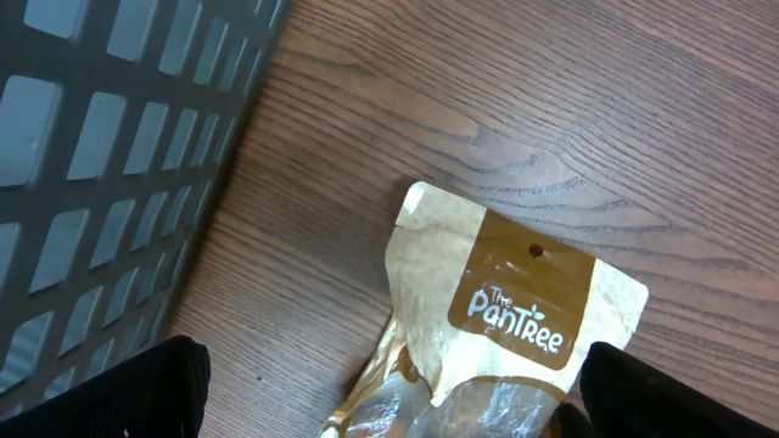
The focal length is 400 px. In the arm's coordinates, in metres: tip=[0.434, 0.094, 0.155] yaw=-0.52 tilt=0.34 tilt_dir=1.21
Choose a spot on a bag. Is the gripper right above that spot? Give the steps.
Bag: pixel (517, 323)
Going straight down, the gripper lands at: (402, 253)
Offset right in the picture ≈ 0.061 m
Offset up in the picture ≈ -0.033 m
Picture right, in the arm's axes = (cos(yaw), sin(yaw)) = (cos(-0.52), sin(-0.52)) = (0.868, -0.497)
Picture up, in the arm's axes = (-sin(yaw), cos(yaw)) = (0.497, 0.868)
Move = offset right × picture right + offset up × picture up = 0.061 × (0.868, -0.497) + (-0.033) × (0.497, 0.868) = (0.037, -0.059) m
Target = tip + move = (0.434, 0.094) + (0.037, -0.059) = (0.471, 0.035) m
Distance to move = √(0.037² + (-0.059)²) = 0.070 m
Lined up (within 0.02 m)? 0.070 ≥ 0.02, so no
